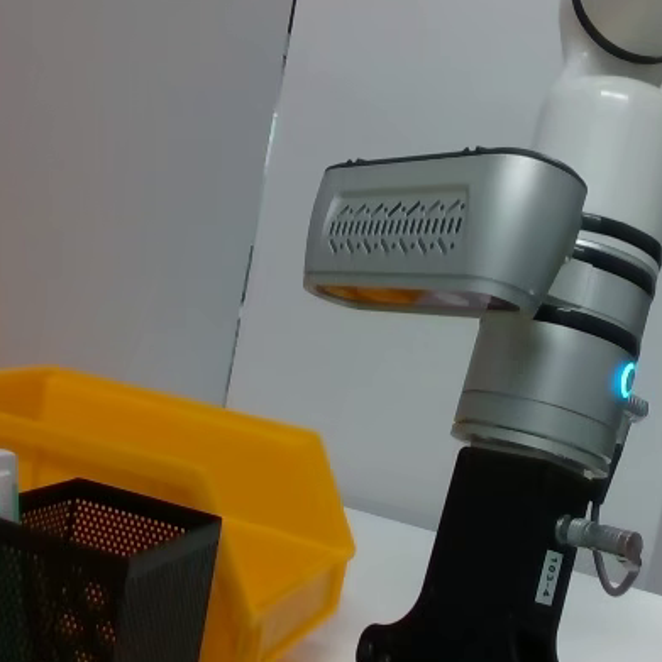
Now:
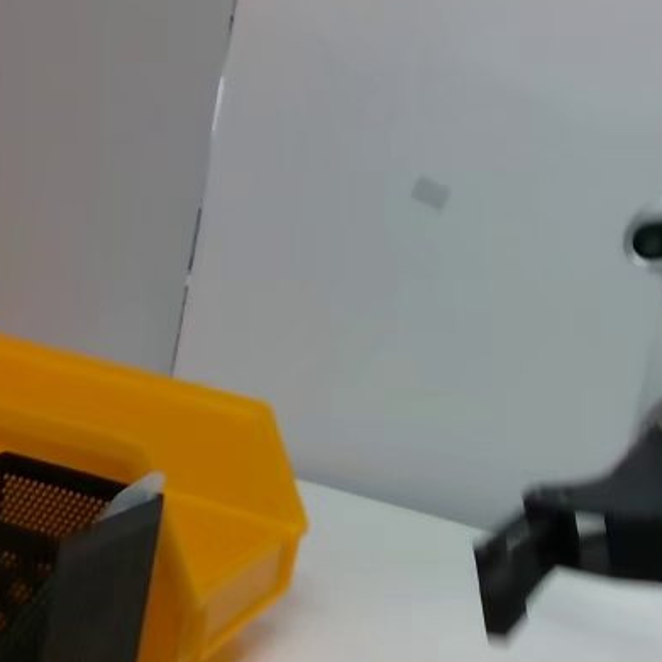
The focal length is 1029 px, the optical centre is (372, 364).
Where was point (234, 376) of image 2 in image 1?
[284, 406]
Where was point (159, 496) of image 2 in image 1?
[217, 520]
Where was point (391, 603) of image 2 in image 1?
hidden
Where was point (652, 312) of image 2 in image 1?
out of view
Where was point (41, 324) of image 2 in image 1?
[103, 357]
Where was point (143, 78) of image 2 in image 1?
[199, 125]
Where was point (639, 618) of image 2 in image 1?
out of view
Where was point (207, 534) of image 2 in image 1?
[260, 557]
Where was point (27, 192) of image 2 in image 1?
[92, 234]
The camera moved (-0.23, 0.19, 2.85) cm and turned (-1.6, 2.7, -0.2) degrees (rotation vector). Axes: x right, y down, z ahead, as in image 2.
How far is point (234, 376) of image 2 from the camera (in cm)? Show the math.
In image 1: (284, 406)
Lens distortion: small
Corrected for the turn = (284, 406) rotated by (1.6, -2.7, 0.2) degrees = (235, 377)
Parallax in x = 235 - 234 = 1 px, too small to triangulate
Depth ≈ 90.3 cm
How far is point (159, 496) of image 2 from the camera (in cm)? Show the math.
In image 1: (217, 520)
Lens distortion: small
Corrected for the turn = (217, 520) rotated by (1.6, -2.7, 0.2) degrees = (167, 491)
Parallax in x = 167 - 159 = 8 px, too small to triangulate
Depth ≈ 38.6 cm
